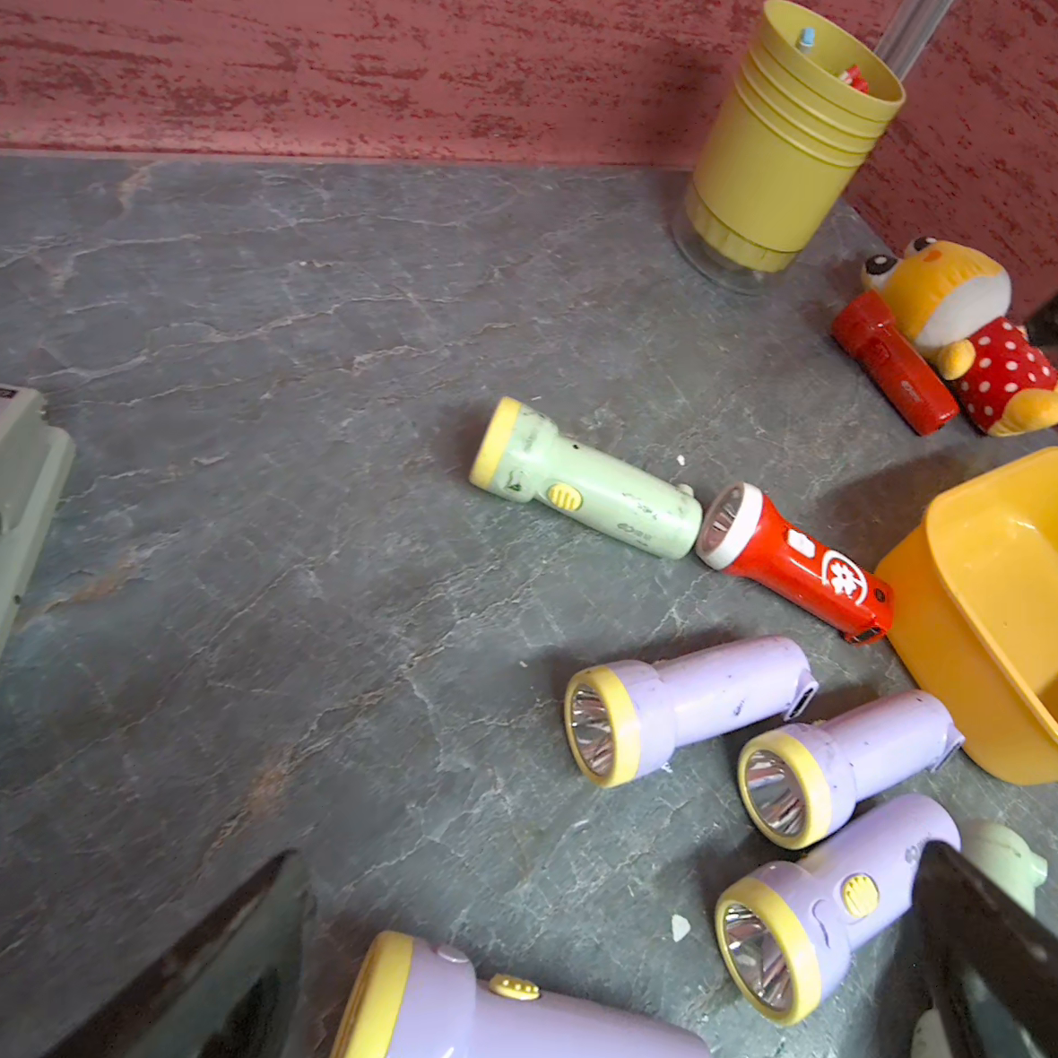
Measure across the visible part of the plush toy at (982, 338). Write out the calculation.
Real size ≈ 18.5 cm
Edge pixels: (907, 251), (1056, 423)
Apparent size = √((1056 − 907)² + (423 − 251)²) = 228 px
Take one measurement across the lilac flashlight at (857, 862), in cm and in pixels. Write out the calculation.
Real size ≈ 11.6 cm
Edge pixels: (737, 983), (924, 796)
Apparent size = √((924 − 737)² + (983 − 796)²) = 264 px
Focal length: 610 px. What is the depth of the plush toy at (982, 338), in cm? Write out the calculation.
Depth = focal length × real size ÷ apparent size = 610 × 18.5 ÷ 228 = 49.5 cm
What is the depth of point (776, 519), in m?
0.327
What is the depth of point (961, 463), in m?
0.512
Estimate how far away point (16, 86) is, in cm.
32.2
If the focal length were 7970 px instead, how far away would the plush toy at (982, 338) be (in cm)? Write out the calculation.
Depth = focal length × real size ÷ apparent size = 7970 × 18.5 ÷ 228 = 646.7 cm
